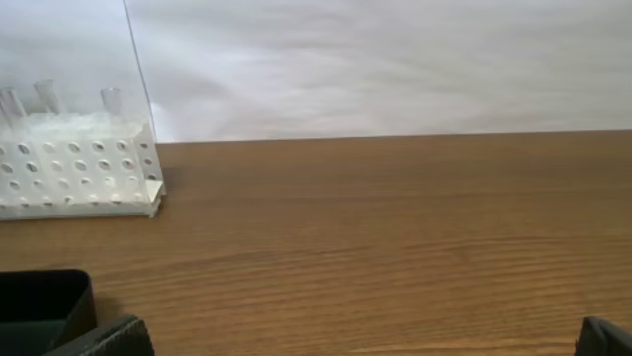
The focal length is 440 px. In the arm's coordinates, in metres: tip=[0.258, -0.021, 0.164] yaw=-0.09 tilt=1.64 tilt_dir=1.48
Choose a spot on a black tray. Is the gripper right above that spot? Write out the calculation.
Black tray: at (10, 316)
Spot straight below the gripper: below the image
Error right in the image ≈ -0.269 m
Error up in the image ≈ 0.147 m
Image right, in the arm's axes = (cos(yaw), sin(yaw)) = (cos(-0.09), sin(-0.09)) = (0.996, -0.090)
Image up, in the arm's axes = (-sin(yaw), cos(yaw)) = (0.090, 0.996)
Move = error right × image right + error up × image up = -0.269 × (0.996, -0.090) + 0.147 × (0.090, 0.996) = (-0.255, 0.171) m
Goal = tip + move = (0.258, -0.021) + (-0.255, 0.171) = (0.003, 0.150) m
Distance to move = √((-0.255)² + 0.171²) = 0.307 m
Lined up (within 0.02 m)? 0.307 ≥ 0.02, so no
